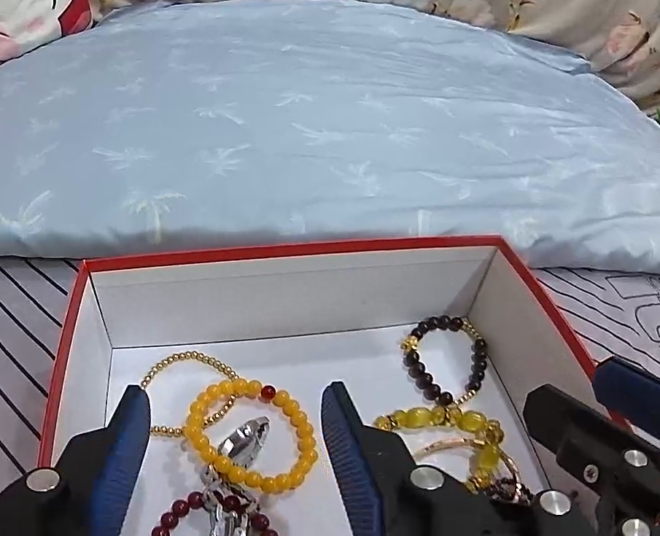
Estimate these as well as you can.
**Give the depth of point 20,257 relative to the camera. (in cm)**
26.3cm

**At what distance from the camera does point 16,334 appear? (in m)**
0.215m

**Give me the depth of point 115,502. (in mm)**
75mm

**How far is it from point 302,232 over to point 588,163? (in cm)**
39.7cm

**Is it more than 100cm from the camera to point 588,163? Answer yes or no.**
no

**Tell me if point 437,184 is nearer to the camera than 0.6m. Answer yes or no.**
yes

